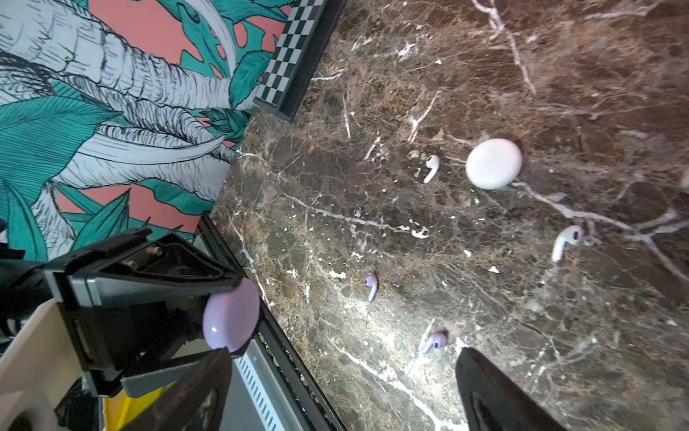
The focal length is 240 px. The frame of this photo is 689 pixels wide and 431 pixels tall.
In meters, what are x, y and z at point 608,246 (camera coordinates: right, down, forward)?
(0.220, 0.018, 0.199)

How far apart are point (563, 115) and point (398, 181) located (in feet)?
0.573

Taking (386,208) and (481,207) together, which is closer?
(481,207)

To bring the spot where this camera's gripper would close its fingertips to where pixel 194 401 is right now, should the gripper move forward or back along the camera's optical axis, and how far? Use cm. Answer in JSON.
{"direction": "back", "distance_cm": 2.2}

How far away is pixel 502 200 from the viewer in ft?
0.825

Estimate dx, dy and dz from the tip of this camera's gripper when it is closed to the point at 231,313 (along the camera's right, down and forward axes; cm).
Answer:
(-7.4, 0.7, 7.1)

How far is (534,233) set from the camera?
230 mm

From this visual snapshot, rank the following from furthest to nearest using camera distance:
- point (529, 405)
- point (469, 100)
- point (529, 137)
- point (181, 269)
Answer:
point (469, 100) > point (529, 137) > point (181, 269) > point (529, 405)

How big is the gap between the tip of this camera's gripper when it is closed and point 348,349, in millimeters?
261

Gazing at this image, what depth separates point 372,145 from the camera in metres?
0.372

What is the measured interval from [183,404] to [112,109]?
2.201 feet

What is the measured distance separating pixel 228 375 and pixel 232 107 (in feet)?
2.289

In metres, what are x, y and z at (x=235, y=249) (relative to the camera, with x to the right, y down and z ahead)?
(-0.247, 0.058, 0.561)

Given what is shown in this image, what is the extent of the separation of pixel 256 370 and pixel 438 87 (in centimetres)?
51.5

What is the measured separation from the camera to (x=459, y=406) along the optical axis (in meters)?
0.241

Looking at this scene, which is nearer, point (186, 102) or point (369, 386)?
point (369, 386)

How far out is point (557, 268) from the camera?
21.5 cm

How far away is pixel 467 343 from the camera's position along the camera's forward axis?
9.72 inches

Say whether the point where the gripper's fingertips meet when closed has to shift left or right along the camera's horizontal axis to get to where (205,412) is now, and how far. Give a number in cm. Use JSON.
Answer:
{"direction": "left", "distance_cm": 4.4}

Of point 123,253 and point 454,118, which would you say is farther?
point 454,118

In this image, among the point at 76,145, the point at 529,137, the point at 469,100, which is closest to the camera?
the point at 529,137

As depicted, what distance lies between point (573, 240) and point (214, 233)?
0.686 meters

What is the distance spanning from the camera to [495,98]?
10.78 inches

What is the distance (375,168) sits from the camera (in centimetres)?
36.0

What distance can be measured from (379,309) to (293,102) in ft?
1.368

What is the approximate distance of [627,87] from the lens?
21.0 centimetres

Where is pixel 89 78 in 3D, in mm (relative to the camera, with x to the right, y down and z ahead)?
(-486, -263, 466)
